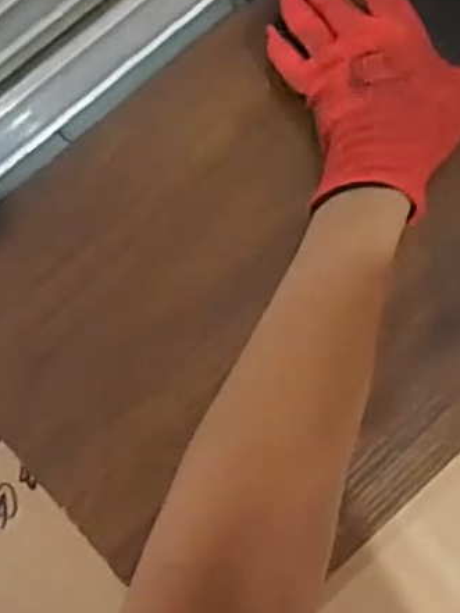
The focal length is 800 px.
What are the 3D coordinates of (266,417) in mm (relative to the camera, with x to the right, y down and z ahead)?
(17, 51, 368)

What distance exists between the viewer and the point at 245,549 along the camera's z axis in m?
0.34

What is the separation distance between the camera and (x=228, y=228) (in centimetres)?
53.3

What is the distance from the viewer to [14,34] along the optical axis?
0.52 metres

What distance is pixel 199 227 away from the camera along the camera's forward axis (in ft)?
1.74

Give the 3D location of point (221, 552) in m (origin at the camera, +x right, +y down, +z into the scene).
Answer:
(-0.003, 0.103, 0.338)

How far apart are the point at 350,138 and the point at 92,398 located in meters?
0.23

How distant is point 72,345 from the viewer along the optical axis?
1.721 feet

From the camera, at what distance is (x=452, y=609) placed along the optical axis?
1.655 ft

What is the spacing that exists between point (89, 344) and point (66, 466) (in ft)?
0.26

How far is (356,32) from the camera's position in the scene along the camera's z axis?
49.2 cm

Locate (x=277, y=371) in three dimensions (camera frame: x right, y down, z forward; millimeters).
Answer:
(23, 31, 380)

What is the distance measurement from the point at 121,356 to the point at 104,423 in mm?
43

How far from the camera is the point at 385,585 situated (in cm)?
51.4

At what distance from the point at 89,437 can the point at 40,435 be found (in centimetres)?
3.3

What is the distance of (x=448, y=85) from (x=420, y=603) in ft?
1.07

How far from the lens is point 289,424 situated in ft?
1.22
